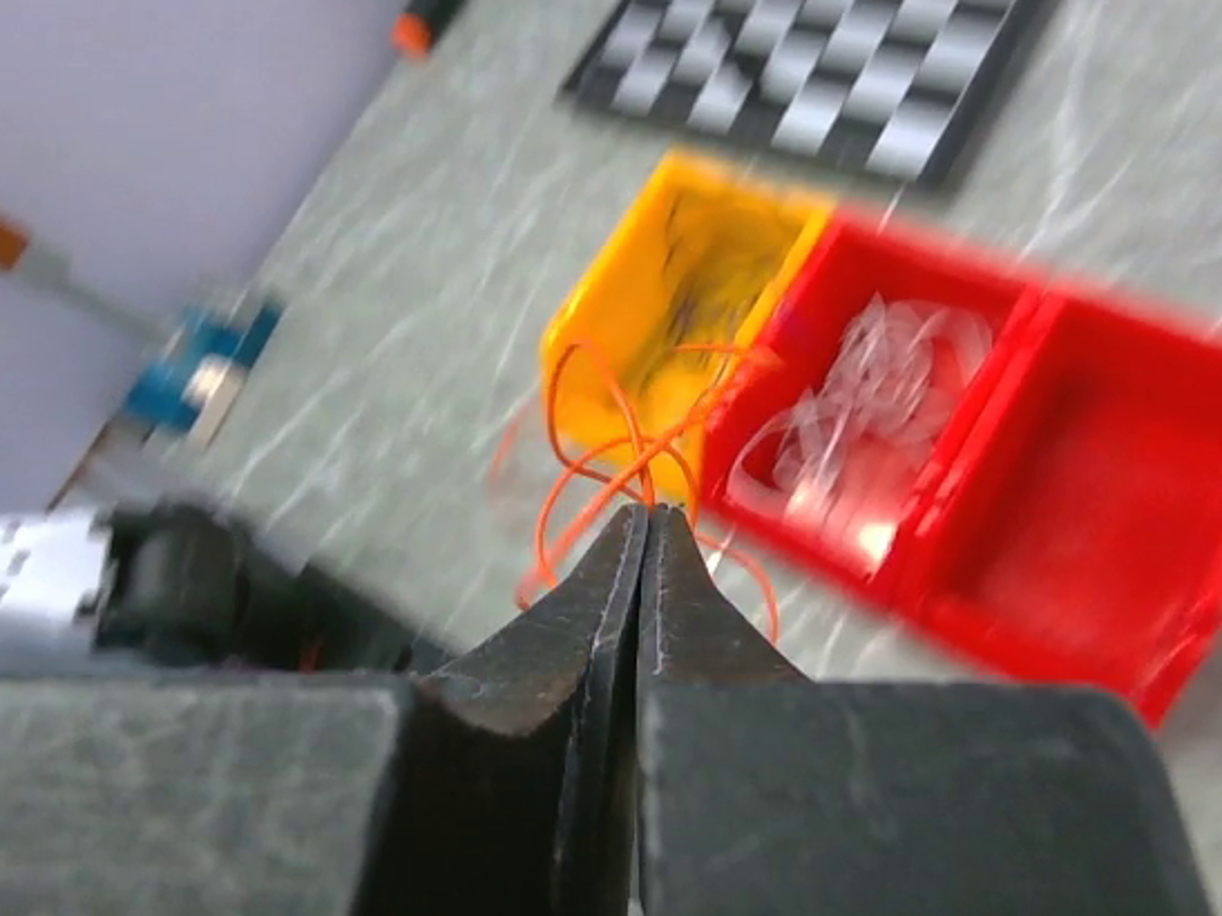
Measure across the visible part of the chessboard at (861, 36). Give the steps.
True size ~ 32.4 cm
Opposite edges: (597, 36), (1033, 36)
Size in pixels = 1033 - 597 = 436 px
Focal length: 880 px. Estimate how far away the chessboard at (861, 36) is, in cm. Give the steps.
Depth = focal length * true size / size in pixels = 880 * 32.4 / 436 = 65.4 cm
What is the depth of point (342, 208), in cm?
75.3
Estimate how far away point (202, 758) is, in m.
0.032
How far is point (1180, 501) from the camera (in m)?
0.431
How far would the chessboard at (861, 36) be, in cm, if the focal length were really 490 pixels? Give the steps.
Depth = focal length * true size / size in pixels = 490 * 32.4 / 436 = 36.4 cm
